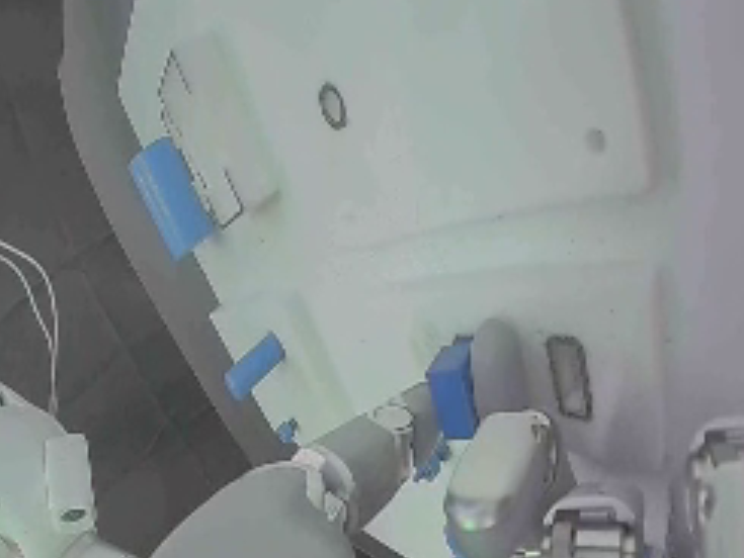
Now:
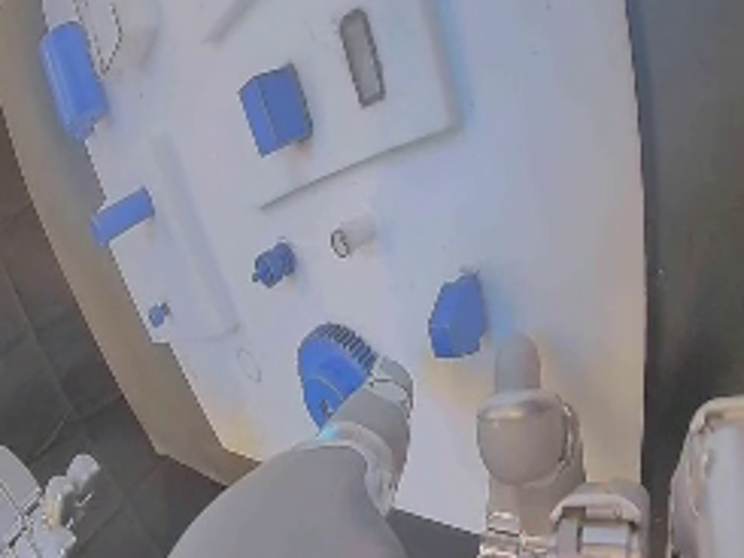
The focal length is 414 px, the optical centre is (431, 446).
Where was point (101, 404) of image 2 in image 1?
[195, 413]
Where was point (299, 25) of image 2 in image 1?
[489, 304]
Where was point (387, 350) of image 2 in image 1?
hidden
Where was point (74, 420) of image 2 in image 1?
[169, 429]
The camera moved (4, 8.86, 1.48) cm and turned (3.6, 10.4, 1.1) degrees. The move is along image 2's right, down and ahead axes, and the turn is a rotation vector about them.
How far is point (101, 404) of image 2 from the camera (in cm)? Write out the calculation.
In image 1: (195, 413)
Lens distortion: too large to triangulate
Estimated depth ≈ 88.7 cm
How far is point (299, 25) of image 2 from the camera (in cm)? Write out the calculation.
In image 1: (489, 304)
Lens distortion: too large to triangulate
Estimated depth ≈ 11.0 cm
